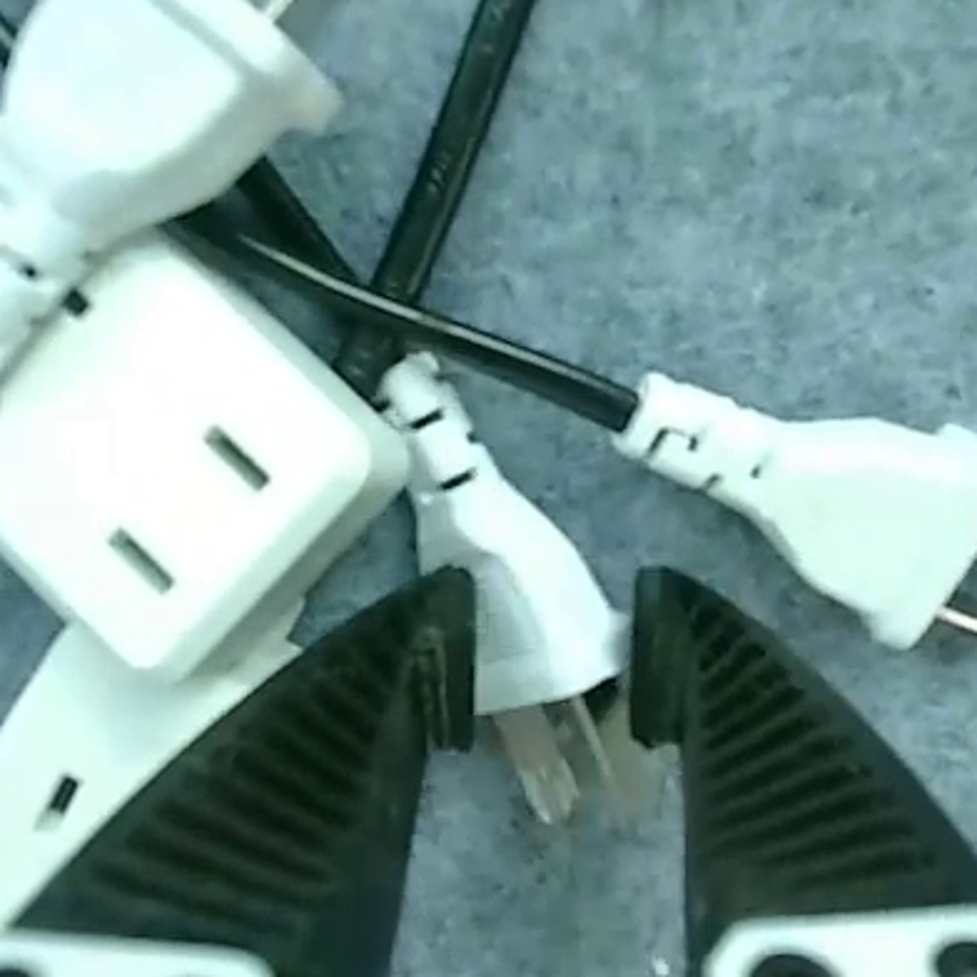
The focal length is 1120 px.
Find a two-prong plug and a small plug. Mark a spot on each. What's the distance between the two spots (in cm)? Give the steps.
Two-prong plug: at (881, 509), depth ≈ 13.0 cm
Small plug: at (554, 639), depth ≈ 13.7 cm
Gap in the image plane ≈ 4.1 cm
Depth gap = 13.7 − 13.0 = 0.7 cm
Straight-line distance = √(gap in the image plane² + depth gap²) = √(4.1² + 0.7²) = 4.2 cm
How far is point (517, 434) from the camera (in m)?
0.144
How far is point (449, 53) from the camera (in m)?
0.140
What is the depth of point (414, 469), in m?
0.139
